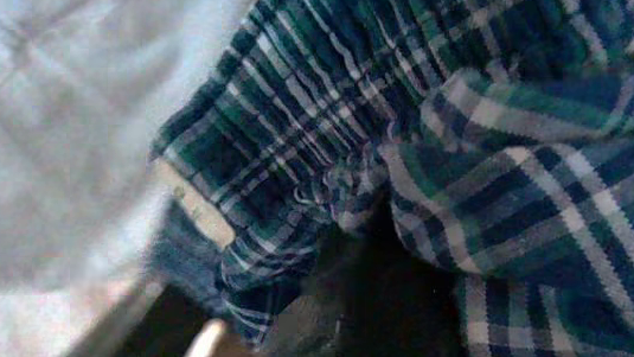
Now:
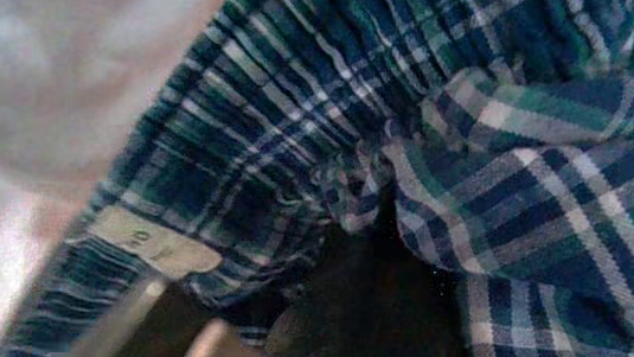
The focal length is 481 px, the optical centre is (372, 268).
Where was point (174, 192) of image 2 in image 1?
moved
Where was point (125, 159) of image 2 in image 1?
moved
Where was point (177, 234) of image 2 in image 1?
moved
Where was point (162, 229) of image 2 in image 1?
moved
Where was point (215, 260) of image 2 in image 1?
moved
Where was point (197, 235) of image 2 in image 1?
moved
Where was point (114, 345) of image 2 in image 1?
on the gripper
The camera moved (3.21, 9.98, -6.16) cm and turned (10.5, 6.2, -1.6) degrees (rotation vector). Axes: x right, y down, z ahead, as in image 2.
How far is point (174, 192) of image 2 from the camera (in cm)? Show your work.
Same point in image 1: it moved, so can't triangulate
Depth by eye: about 10.2 cm
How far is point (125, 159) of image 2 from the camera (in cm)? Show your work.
Same point in image 1: it moved, so can't triangulate
Depth by eye: about 9.5 cm
